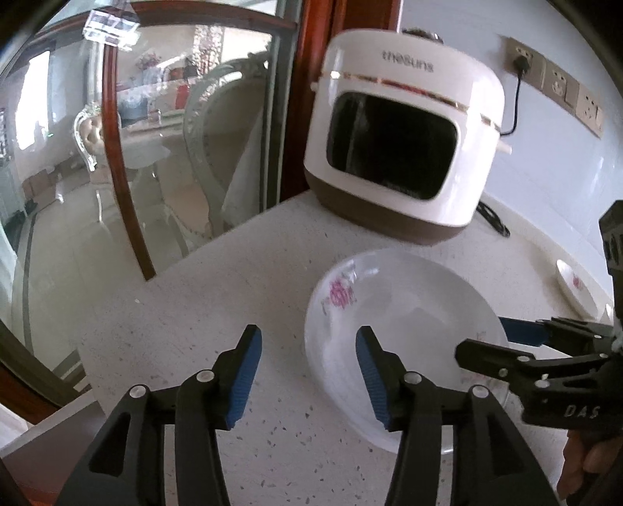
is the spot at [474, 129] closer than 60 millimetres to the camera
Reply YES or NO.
NO
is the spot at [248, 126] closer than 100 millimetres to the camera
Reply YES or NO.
NO
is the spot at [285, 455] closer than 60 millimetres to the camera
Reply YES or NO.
NO
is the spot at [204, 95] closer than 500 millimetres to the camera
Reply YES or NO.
YES
